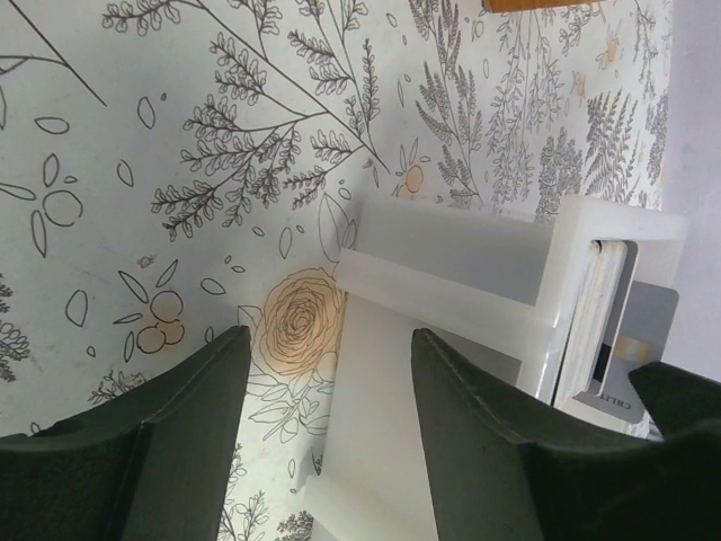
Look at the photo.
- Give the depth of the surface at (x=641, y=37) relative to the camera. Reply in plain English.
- 32.5 cm, roughly.
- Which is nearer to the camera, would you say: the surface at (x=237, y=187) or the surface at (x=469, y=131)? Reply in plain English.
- The surface at (x=237, y=187), by the look of it.
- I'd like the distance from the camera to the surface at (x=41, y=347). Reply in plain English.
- I'd estimate 10.8 cm.
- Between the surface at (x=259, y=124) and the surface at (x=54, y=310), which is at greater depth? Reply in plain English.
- The surface at (x=259, y=124), I'd say.
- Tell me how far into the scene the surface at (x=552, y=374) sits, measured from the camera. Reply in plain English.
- The depth is 12.6 cm.
